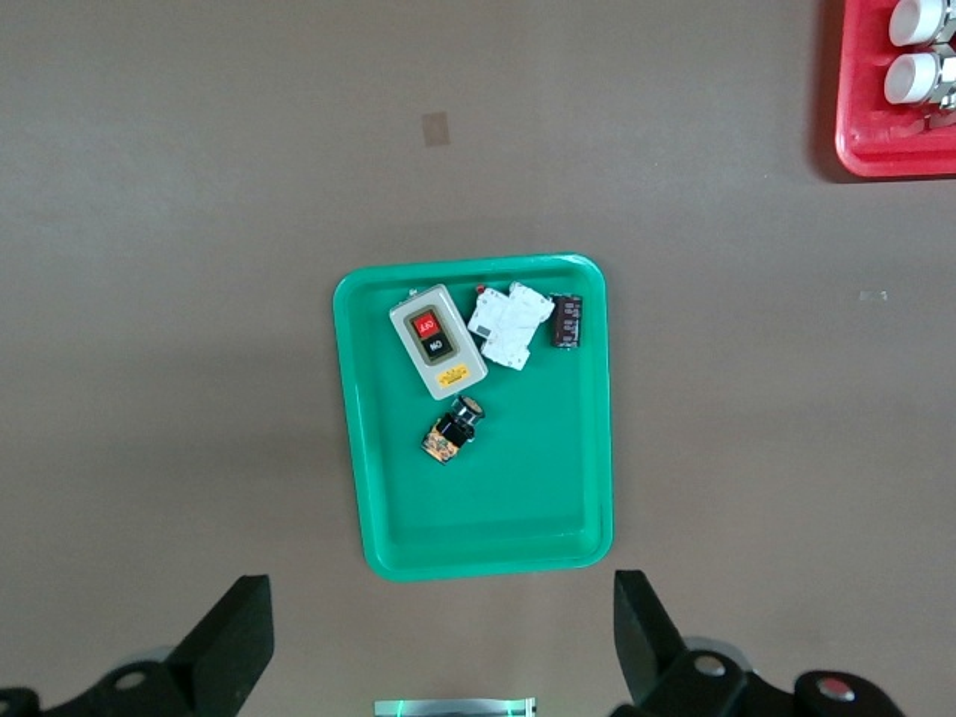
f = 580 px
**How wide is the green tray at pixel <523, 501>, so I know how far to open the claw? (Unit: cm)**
roughly 26.6 cm

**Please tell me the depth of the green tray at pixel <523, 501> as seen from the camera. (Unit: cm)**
roughly 63.2 cm

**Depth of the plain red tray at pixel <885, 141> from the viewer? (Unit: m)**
roughly 0.564 m

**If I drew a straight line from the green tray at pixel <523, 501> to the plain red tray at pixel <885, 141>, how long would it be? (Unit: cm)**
roughly 51.4 cm

